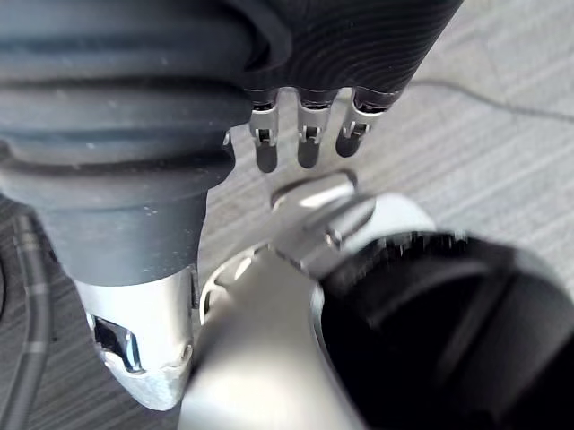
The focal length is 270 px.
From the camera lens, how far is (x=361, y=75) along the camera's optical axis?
0.252 feet

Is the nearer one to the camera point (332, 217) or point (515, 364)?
point (515, 364)

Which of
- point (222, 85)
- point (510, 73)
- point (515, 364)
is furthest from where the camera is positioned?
point (510, 73)

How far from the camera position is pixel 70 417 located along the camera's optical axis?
0.698 meters

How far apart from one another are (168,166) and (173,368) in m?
0.051

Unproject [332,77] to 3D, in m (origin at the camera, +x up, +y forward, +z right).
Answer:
(0.042, 0.077, 0.015)

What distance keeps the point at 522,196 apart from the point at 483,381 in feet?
2.466

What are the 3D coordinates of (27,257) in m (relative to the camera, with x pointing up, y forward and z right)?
(-0.074, 0.627, -0.584)

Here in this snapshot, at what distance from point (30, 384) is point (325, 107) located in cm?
76.4

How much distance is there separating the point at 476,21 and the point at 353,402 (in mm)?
798

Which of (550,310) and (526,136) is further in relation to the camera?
(526,136)

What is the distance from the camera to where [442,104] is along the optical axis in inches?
23.41

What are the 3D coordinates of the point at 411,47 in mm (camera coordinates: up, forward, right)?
(45, 68, 33)

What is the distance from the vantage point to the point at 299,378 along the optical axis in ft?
0.206

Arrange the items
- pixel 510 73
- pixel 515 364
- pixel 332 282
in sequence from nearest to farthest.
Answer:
pixel 515 364
pixel 332 282
pixel 510 73

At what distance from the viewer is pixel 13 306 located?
65.4cm

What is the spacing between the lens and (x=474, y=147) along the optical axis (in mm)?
607

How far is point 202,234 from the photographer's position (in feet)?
2.097

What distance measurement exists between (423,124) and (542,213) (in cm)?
35.3

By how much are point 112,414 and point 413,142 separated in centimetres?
99.4

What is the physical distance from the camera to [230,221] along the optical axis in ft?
2.071

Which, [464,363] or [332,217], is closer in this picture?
[464,363]

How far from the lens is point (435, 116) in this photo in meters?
0.598
